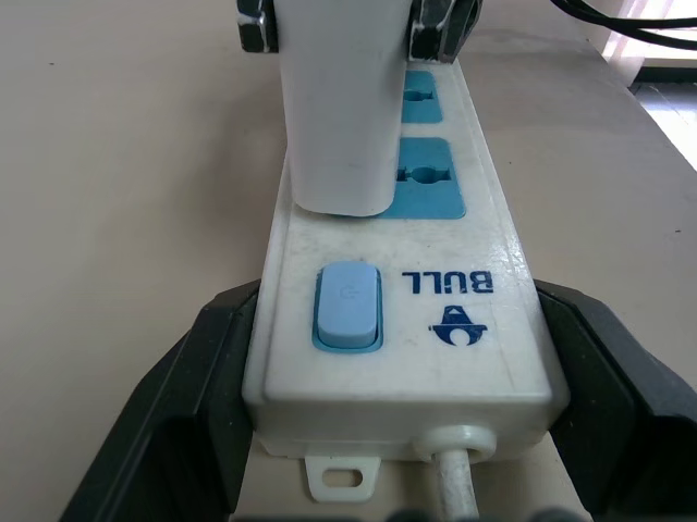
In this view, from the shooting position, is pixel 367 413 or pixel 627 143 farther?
pixel 627 143

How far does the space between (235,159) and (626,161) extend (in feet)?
0.524

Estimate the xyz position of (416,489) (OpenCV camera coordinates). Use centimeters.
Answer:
(1.5, 5.1, 9.4)

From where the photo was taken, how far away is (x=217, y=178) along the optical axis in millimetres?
159

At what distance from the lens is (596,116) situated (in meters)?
0.197

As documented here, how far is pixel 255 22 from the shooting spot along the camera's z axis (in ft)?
0.230

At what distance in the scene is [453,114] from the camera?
139 millimetres

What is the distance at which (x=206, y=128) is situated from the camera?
0.179 metres

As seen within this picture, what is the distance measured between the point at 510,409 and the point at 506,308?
0.020 m

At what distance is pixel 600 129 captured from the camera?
0.190 metres

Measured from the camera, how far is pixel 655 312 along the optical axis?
127mm

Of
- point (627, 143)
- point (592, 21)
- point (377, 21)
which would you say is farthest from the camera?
point (592, 21)

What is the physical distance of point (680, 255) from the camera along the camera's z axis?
142mm

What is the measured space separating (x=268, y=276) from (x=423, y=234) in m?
0.037

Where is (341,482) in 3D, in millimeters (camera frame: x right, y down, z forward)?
(-1, 48, 93)

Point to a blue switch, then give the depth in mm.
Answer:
(346, 305), 84 mm

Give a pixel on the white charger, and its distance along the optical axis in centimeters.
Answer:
(338, 109), 8.2 centimeters

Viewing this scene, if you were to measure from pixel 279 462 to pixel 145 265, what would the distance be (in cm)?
7.4
